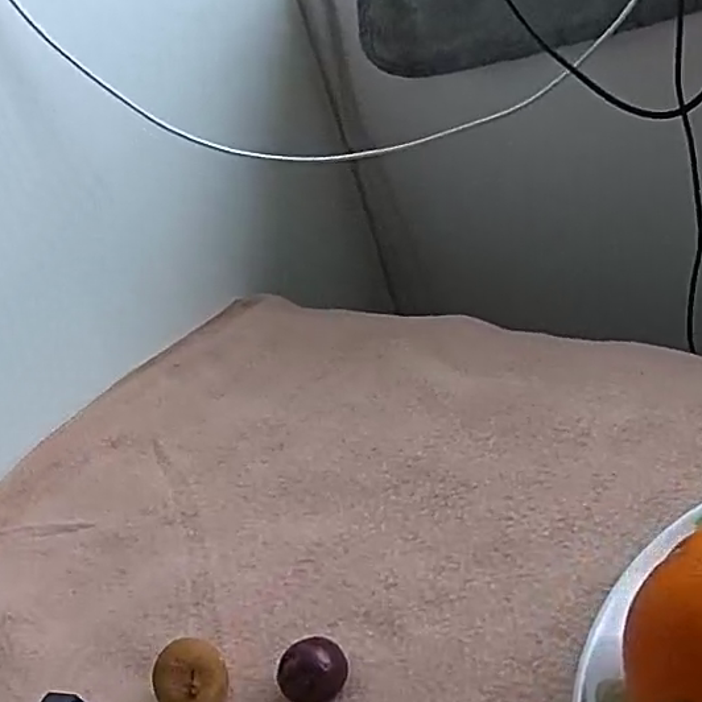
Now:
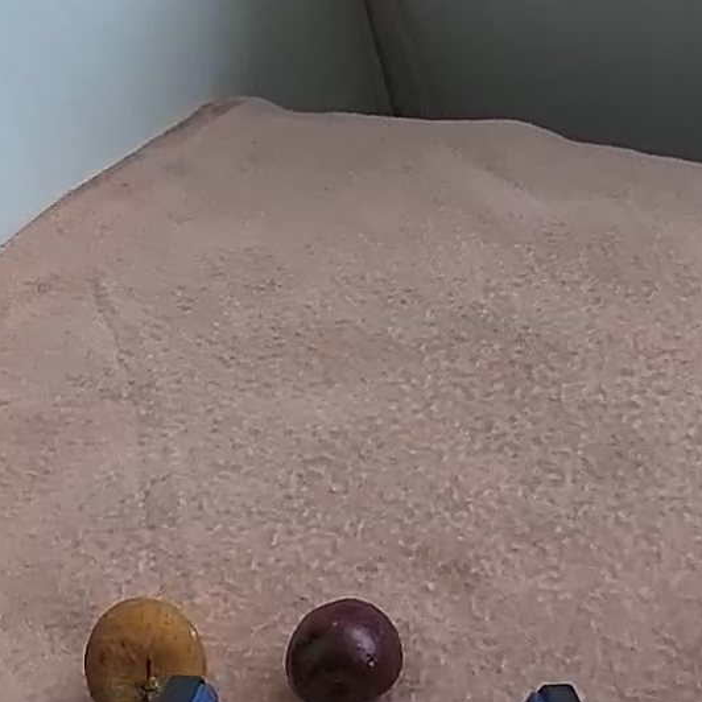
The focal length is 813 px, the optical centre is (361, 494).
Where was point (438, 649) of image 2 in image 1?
[371, 667]
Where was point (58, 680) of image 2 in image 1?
[133, 695]
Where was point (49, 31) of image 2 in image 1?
[116, 244]
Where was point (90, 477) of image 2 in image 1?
[154, 574]
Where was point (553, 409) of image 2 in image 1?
[457, 524]
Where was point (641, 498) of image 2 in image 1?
[507, 575]
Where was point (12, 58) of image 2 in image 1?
[89, 266]
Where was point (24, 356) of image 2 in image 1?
[103, 494]
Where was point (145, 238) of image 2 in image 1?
[191, 409]
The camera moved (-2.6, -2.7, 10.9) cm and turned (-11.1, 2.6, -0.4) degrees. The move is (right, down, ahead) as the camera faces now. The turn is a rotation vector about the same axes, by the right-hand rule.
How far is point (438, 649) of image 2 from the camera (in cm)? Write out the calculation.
In image 1: (371, 667)
Lens distortion: small
Corrected for the turn = (371, 667) rotated by (11.1, -2.6, 0.4) degrees = (334, 507)
Disparity in y = 507 - 649 = -142 px
Pixels from centre = 507 - 494 = 13 px
Depth = (focal length * move down - pixels from centre * move ahead) / disparity = (813 * (-2.7) - 13 * 10.9) / (-142) = (-2195.1 - 141.7) / (-142) = -2336.8 / (-142) = 16.5 cm
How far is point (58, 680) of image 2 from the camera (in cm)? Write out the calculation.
In image 1: (133, 695)
Lens distortion: too large to triangulate
Estimated depth ~ 18.4 cm
